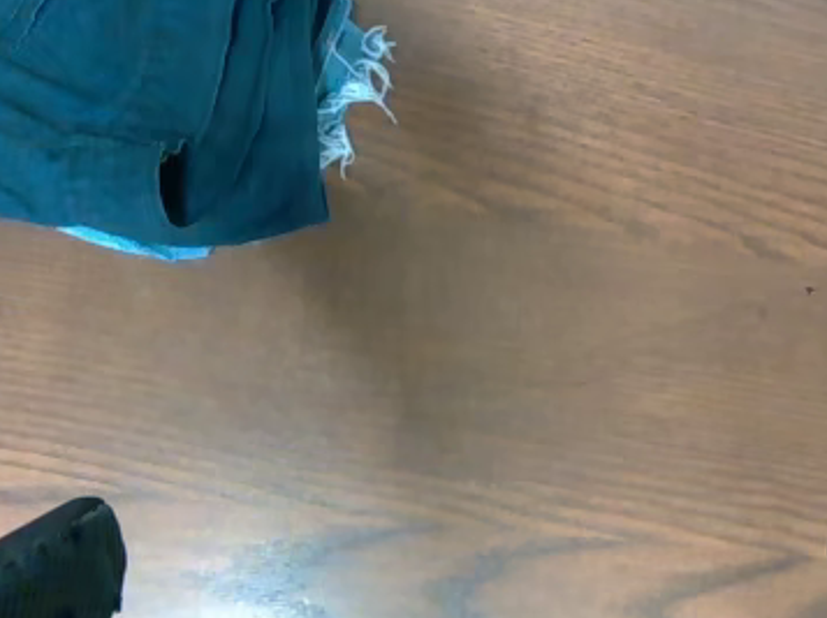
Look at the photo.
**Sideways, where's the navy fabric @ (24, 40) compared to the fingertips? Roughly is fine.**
22 cm left.

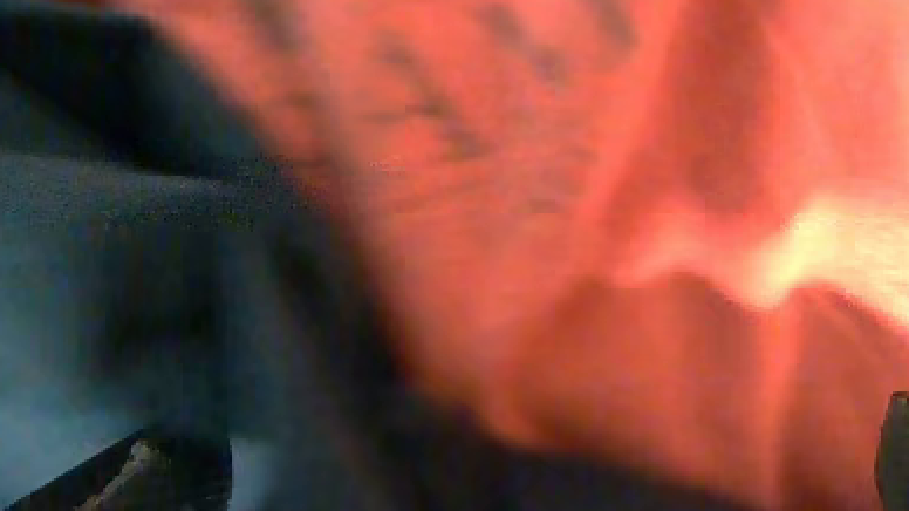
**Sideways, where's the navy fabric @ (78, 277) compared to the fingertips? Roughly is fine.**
8 cm left.

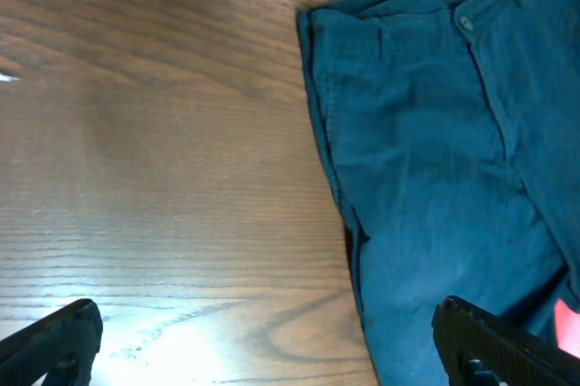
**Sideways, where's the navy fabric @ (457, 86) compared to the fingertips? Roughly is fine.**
20 cm right.

